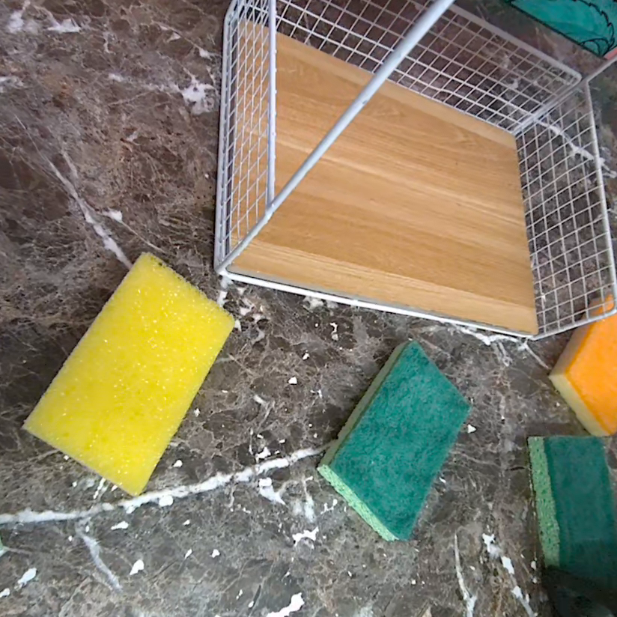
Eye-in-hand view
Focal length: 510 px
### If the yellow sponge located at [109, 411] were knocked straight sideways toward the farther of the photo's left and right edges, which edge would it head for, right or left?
Right.

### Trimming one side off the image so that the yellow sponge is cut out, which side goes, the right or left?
Left.

